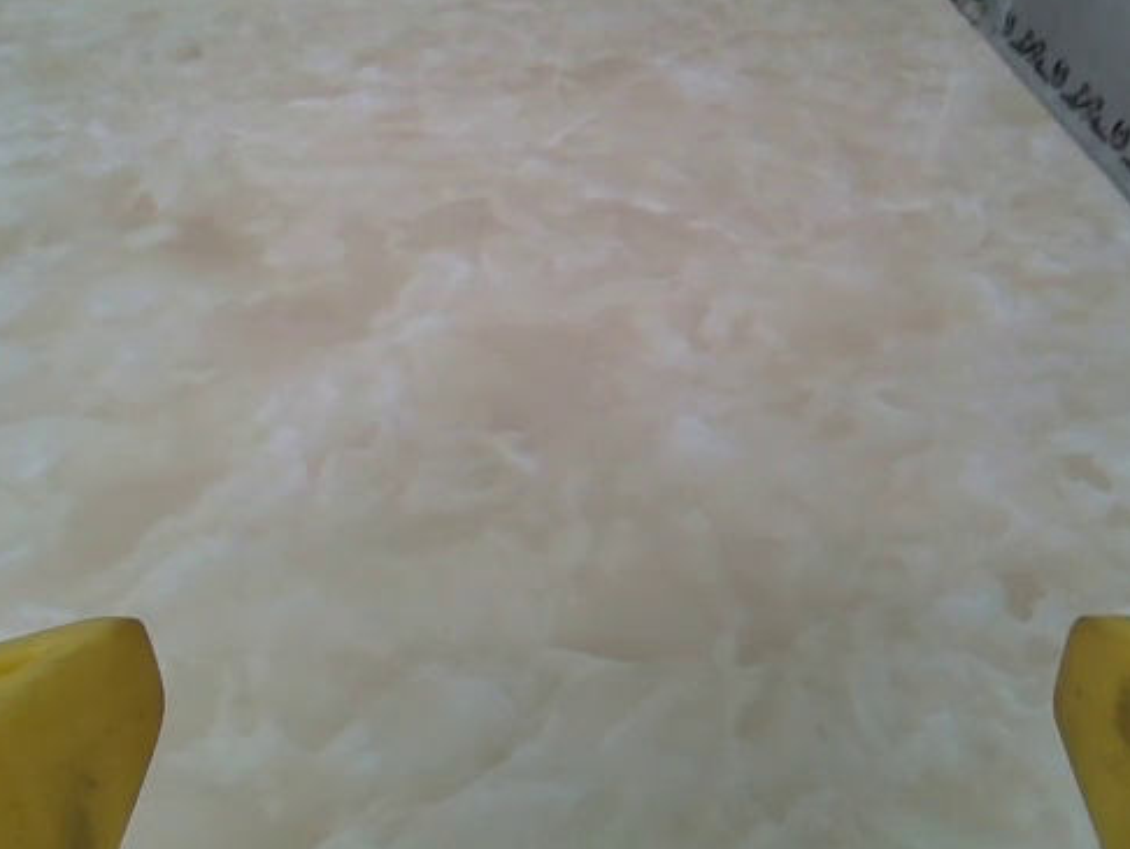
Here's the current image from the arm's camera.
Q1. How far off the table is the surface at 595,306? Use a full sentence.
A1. Relative to the table, the height of the surface at 595,306 is 0.0 in.

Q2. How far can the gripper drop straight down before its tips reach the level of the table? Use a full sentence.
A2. To bring its tips level with the table, the hand must descend 4.5 in.

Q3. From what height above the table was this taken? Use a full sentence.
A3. The lens's height over the table is 8.0 in.

